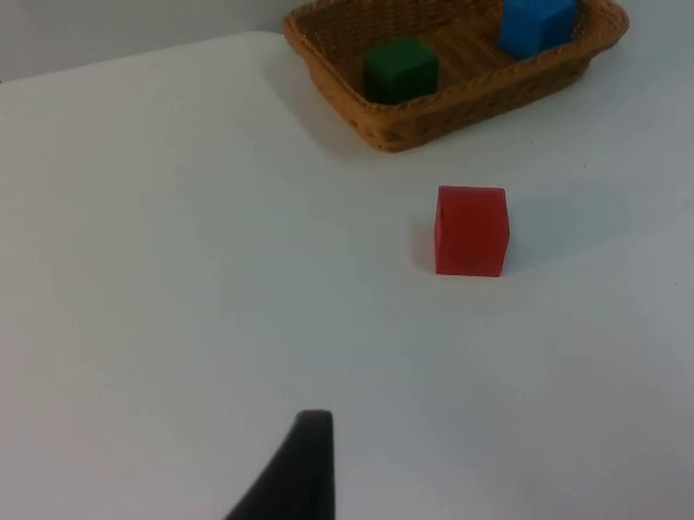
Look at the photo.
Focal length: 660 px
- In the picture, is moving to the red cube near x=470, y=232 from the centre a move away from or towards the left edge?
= away from
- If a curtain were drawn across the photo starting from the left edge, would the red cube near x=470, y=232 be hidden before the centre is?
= no
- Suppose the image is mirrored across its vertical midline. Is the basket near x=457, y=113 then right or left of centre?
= left
